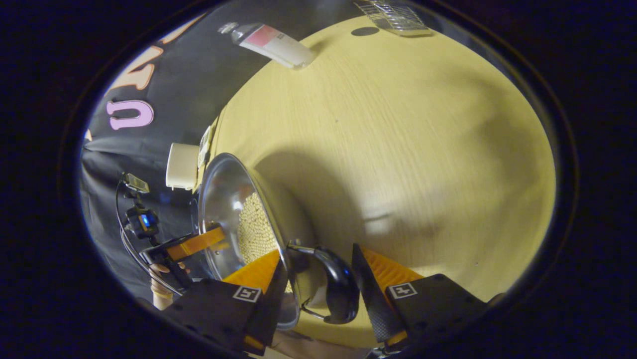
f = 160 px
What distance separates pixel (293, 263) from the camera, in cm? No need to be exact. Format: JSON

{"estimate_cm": 10}

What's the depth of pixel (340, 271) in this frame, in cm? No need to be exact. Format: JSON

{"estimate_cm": 8}

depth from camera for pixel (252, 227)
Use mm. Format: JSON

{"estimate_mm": 239}

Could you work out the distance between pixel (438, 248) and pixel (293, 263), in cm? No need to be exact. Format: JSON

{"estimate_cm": 12}

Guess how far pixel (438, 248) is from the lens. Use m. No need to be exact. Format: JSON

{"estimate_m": 0.10}

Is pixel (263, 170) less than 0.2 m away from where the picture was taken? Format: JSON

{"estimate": false}

